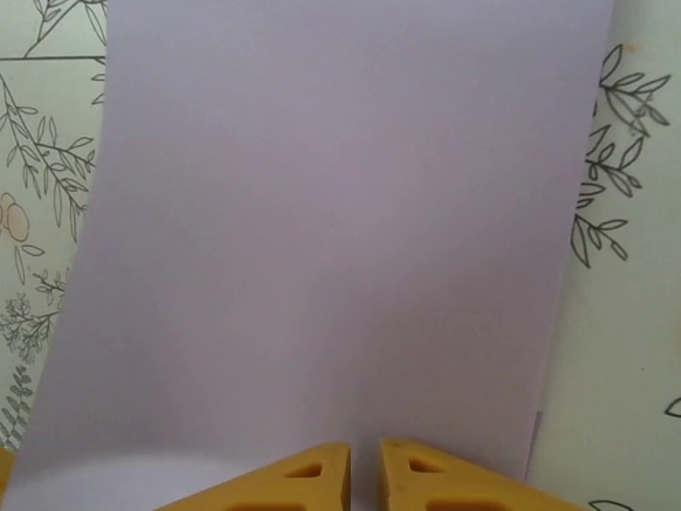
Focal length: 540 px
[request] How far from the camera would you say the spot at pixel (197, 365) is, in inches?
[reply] The camera is 4 inches from the spot at pixel (197, 365).
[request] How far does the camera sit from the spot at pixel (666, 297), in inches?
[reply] The camera is 3 inches from the spot at pixel (666, 297).
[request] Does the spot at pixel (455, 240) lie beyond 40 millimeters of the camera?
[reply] Yep
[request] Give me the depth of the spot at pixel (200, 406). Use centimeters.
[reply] 11 centimeters.
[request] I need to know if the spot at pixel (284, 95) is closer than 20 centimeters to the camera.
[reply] Yep
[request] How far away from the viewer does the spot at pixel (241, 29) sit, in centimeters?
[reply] Approximately 10 centimeters.
